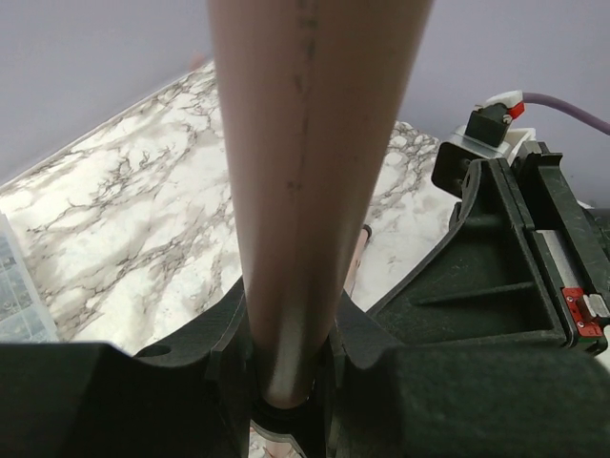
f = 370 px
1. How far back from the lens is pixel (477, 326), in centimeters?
Roughly 14.9cm.
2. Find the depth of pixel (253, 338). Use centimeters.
I'd estimate 9.7cm.
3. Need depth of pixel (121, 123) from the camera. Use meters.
Close to 0.548m.
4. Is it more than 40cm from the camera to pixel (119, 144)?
Yep.
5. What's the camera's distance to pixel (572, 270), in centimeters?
Maybe 14.6cm.
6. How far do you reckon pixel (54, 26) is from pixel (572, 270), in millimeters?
Close to 564mm.
